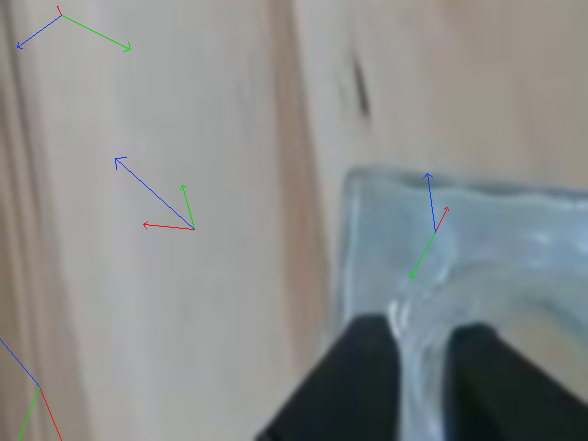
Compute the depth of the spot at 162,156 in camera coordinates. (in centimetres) 18.1 cm.
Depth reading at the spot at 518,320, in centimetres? 16.6 cm.
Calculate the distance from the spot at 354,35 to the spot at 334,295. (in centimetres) 5.0 cm.
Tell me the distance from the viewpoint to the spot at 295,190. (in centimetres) 17.6 cm.
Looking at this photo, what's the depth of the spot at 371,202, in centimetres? 17.3 cm.
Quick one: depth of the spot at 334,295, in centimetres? 17.4 cm.
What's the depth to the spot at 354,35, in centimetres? 17.4 cm.
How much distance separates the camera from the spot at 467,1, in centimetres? 16.9 cm.
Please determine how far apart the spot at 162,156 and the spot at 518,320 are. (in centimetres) 7.5 cm.
